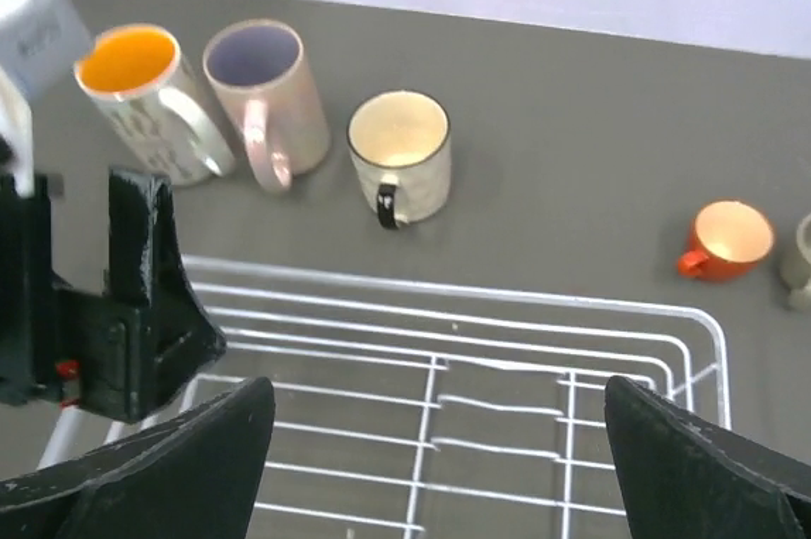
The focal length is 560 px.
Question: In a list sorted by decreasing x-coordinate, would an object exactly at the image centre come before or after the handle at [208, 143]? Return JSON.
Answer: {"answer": "before"}

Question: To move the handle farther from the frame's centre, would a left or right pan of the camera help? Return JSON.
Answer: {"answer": "right"}

